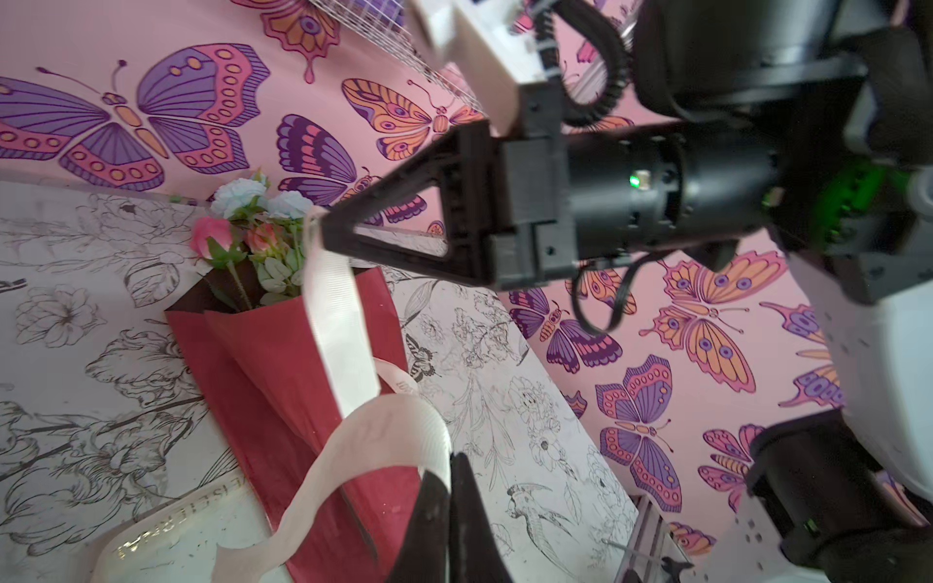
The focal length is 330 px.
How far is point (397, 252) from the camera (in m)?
0.152
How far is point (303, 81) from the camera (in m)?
0.461
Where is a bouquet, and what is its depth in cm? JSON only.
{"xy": [254, 223], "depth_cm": 46.5}
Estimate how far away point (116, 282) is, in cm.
34.8
